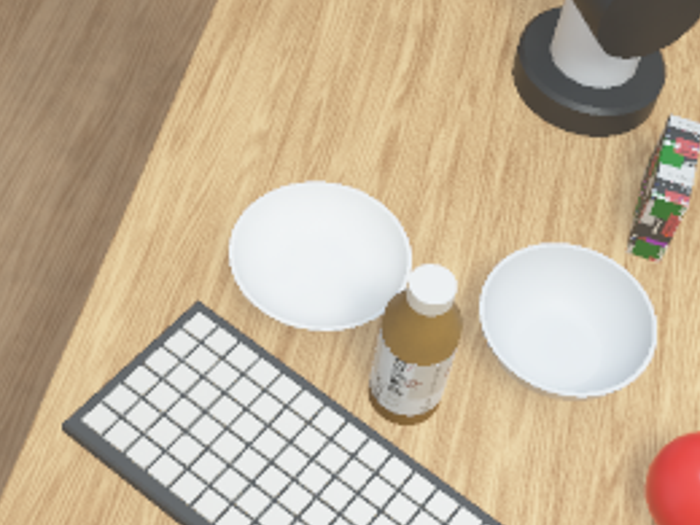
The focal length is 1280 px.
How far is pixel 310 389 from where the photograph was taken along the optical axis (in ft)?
2.872

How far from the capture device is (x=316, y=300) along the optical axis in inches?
36.59

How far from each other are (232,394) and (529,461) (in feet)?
0.681

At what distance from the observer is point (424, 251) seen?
969 mm

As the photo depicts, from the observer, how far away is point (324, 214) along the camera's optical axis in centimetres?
96.6

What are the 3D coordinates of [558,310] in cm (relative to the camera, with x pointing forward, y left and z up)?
(94.3, -15.5, -3.6)

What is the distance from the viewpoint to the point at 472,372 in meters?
0.911

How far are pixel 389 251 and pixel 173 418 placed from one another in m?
0.206

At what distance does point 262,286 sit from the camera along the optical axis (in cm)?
92.7

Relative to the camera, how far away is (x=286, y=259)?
0.948m

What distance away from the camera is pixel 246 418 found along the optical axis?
85.5cm

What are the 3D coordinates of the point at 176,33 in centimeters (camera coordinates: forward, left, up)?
(212.1, 28.3, 37.4)
